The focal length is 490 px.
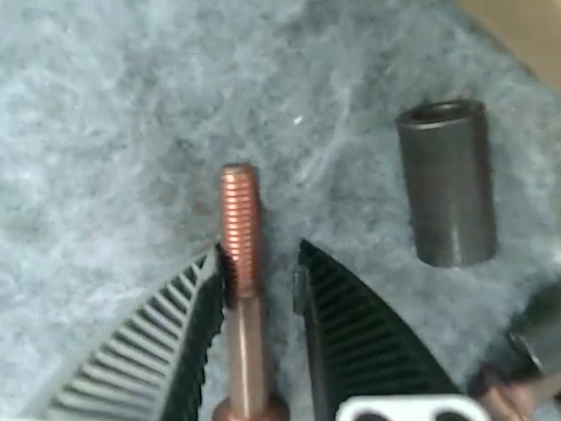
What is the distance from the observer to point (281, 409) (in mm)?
132

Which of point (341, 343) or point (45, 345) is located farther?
point (45, 345)

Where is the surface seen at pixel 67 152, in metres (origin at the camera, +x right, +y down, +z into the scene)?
(-0.051, -0.014, 0.116)

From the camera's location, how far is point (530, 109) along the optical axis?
0.390 ft

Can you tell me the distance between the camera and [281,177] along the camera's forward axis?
120 millimetres

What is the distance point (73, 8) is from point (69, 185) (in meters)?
0.040

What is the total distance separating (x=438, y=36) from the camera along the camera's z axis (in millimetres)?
113

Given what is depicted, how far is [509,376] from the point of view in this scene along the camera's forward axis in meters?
0.132

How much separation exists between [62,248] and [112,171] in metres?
0.024

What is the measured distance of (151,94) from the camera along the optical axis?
114 millimetres

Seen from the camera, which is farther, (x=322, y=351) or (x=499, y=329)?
(x=499, y=329)

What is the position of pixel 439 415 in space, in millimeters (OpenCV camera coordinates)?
(24, 31, 76)

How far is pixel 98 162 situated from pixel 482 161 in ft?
0.291

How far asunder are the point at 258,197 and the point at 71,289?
2.13 inches

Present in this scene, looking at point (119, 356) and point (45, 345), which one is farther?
point (45, 345)

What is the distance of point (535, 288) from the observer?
130 millimetres

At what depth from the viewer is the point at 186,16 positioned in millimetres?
110
